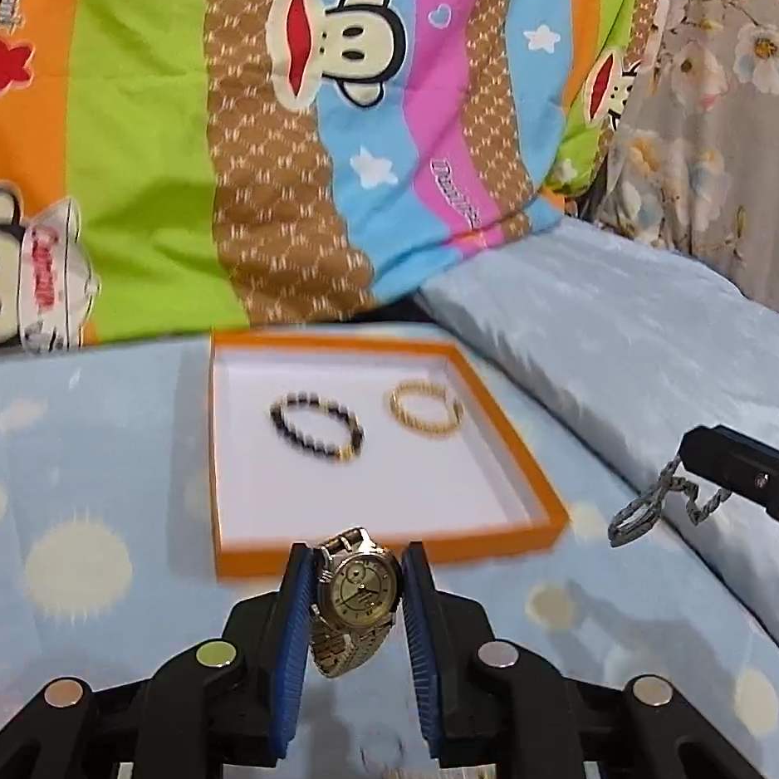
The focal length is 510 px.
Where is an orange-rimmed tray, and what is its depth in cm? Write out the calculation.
Location: (468, 493)
Edges: (210, 457), (520, 438)
Size in the image = √((520 - 210)² + (457 - 438)²) = 311 px
Actual size ≈ 21.2 cm
Depth = focal length × actual size / size in the image = 510 × 21.2 / 311 = 34.8 cm
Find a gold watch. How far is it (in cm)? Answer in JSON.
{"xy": [357, 590], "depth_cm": 11.2}
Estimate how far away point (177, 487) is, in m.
0.29
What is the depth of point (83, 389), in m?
0.34
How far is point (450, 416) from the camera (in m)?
0.40
